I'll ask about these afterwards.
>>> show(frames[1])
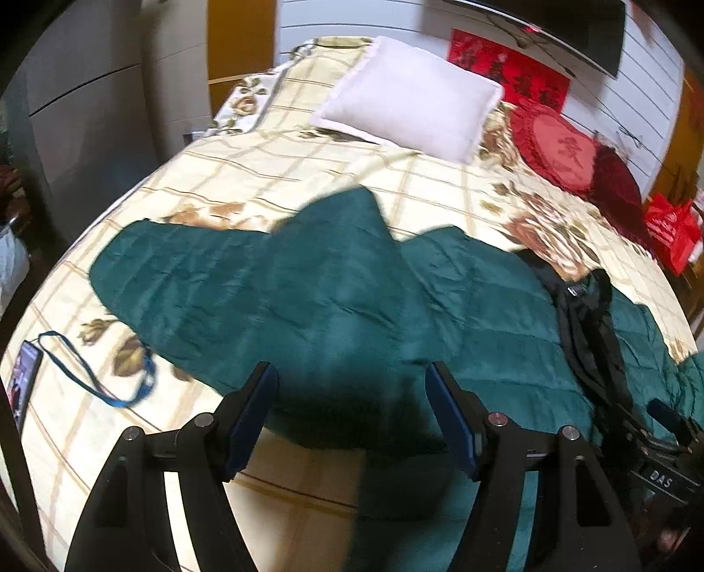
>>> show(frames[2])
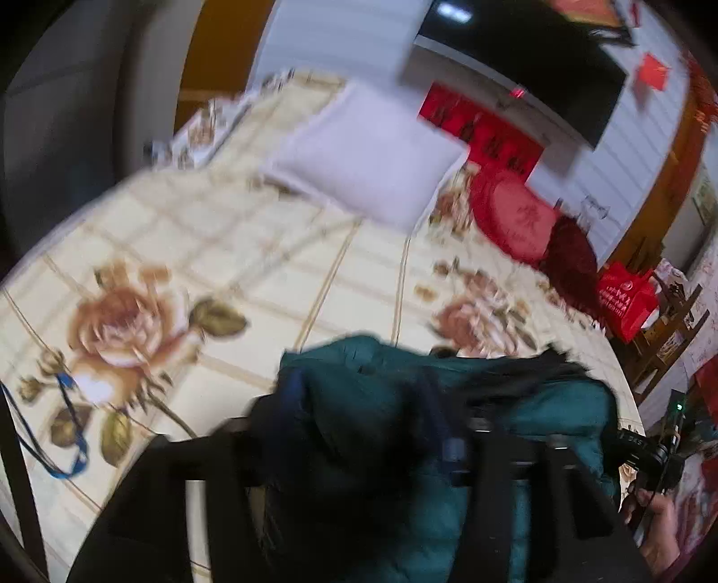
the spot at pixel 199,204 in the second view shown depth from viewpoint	41.0 centimetres.
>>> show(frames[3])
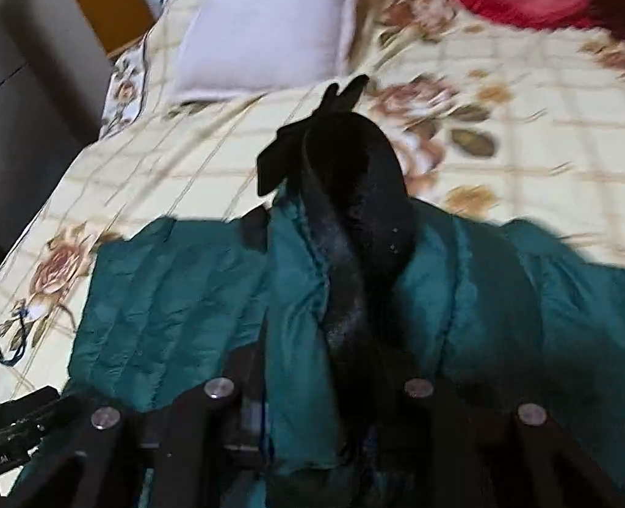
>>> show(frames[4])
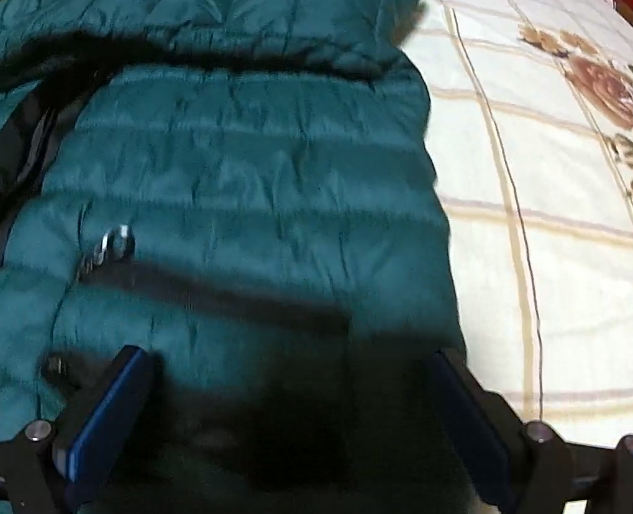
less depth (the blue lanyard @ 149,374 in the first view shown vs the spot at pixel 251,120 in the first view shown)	The blue lanyard @ 149,374 in the first view shown.
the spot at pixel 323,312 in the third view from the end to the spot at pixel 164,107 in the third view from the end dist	127.6 centimetres.
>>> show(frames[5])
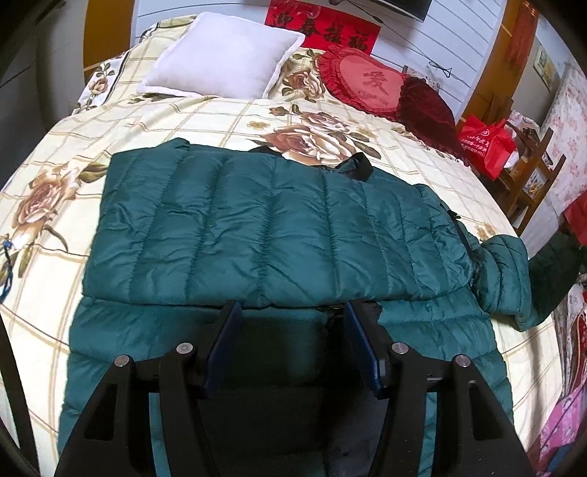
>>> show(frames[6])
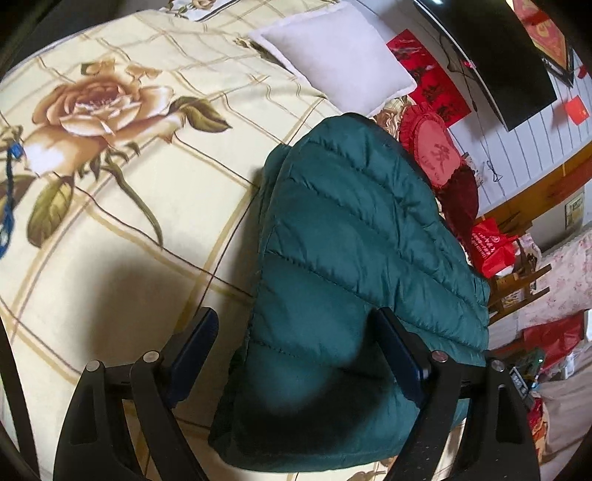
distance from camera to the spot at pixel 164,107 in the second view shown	76.8 centimetres.
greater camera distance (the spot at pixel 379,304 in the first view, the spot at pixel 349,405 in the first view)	The spot at pixel 379,304 in the first view.
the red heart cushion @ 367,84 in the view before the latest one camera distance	72.8 centimetres.
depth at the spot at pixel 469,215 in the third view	32.9 centimetres.
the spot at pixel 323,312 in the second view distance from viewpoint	34.7 centimetres.
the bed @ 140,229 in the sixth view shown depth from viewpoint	12.5 centimetres.
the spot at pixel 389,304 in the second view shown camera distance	40.1 centimetres.
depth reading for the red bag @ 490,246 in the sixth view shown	98.9 centimetres.
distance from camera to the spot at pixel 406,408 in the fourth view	11.4 centimetres.
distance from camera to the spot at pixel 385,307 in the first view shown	15.8 centimetres.
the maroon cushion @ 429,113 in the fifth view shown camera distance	80.9 centimetres.
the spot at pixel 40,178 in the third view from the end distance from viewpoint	16.1 centimetres.
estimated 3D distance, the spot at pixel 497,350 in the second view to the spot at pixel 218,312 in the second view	41.5 centimetres.
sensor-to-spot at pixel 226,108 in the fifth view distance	43.7 centimetres.
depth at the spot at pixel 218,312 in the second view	28.2 centimetres.
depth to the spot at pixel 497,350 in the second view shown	41.2 centimetres.
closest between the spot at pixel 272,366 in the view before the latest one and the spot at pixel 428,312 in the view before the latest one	The spot at pixel 272,366 in the view before the latest one.
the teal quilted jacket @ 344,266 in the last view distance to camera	11.2 centimetres.
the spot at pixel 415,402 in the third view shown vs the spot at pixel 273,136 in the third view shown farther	The spot at pixel 273,136 in the third view shown.
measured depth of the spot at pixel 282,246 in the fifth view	16.6 centimetres.
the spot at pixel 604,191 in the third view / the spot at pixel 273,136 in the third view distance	44.6 centimetres.
